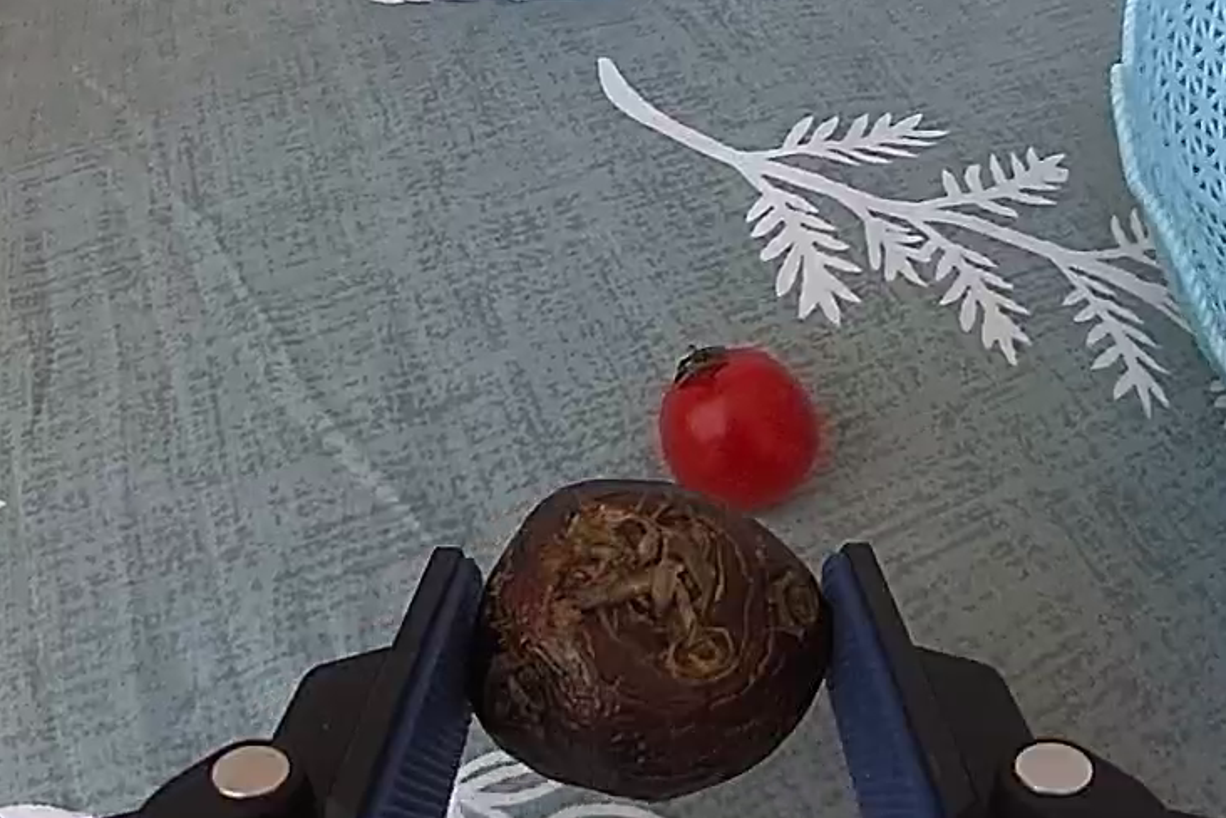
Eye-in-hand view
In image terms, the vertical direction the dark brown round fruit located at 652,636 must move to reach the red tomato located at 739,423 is up.
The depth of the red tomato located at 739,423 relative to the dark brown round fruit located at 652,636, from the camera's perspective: farther.
